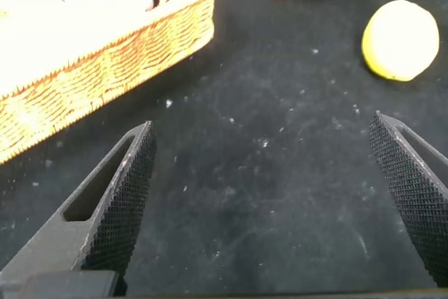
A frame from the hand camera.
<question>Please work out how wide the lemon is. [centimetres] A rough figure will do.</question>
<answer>Approx. 7 cm</answer>
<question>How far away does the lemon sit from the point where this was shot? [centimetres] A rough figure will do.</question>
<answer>Approx. 27 cm</answer>
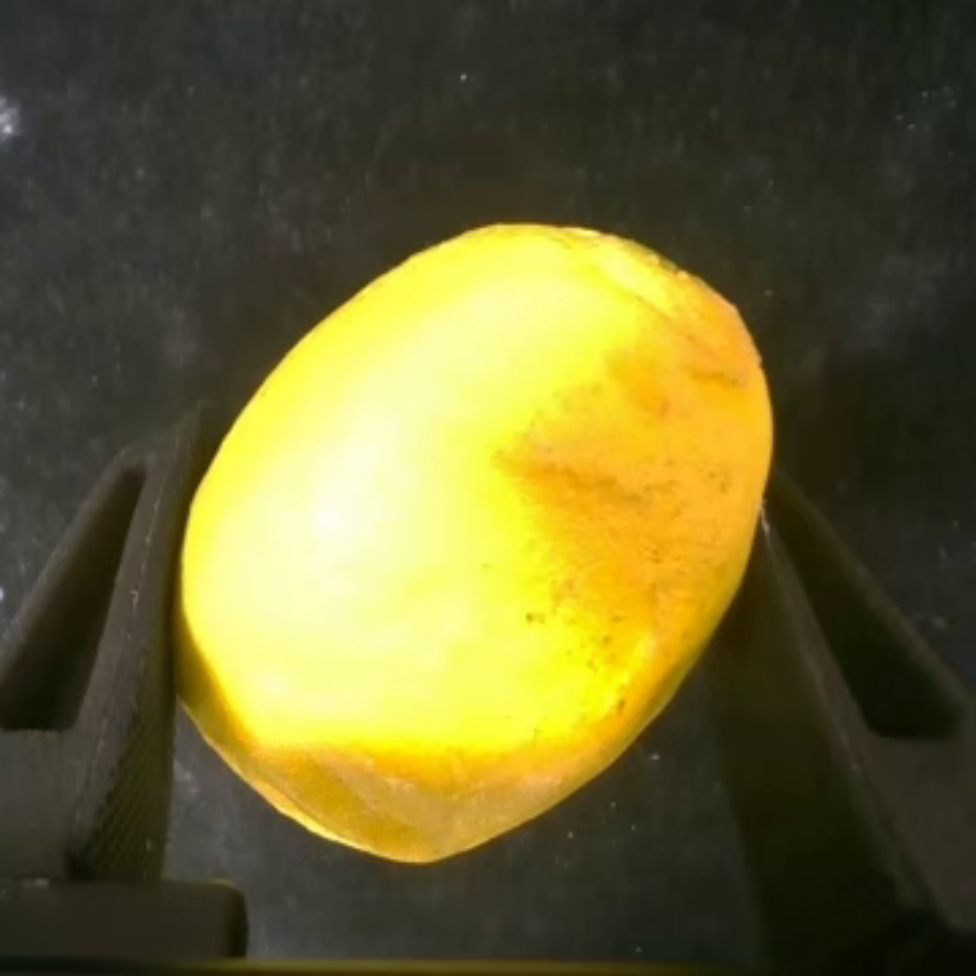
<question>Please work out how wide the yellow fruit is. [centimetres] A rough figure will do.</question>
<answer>Approx. 5 cm</answer>
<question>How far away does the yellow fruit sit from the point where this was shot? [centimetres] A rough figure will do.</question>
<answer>Approx. 8 cm</answer>
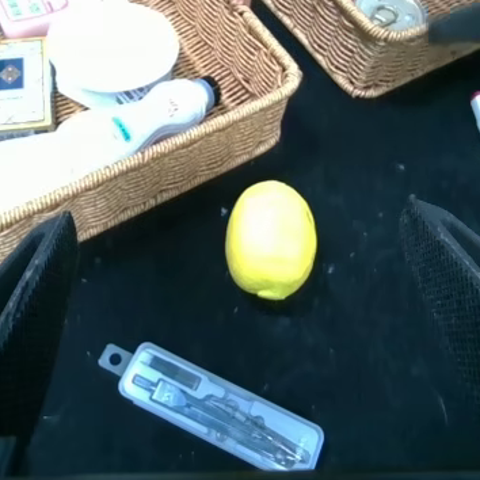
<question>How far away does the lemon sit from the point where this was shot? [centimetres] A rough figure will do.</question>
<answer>Approx. 27 cm</answer>
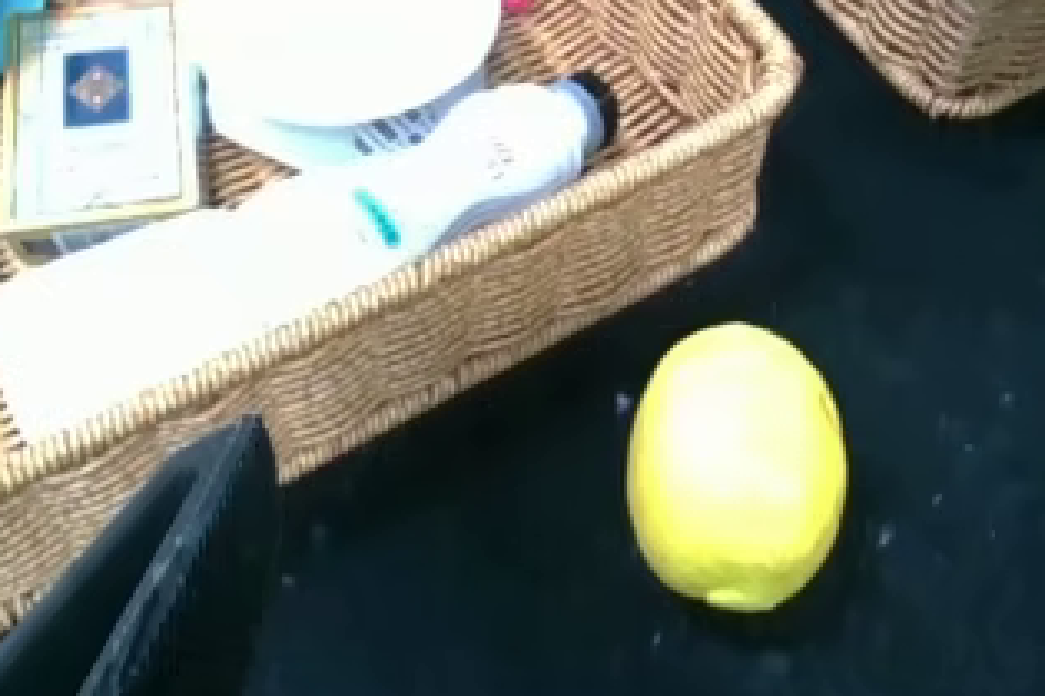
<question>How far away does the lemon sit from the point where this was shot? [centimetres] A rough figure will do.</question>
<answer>Approx. 28 cm</answer>
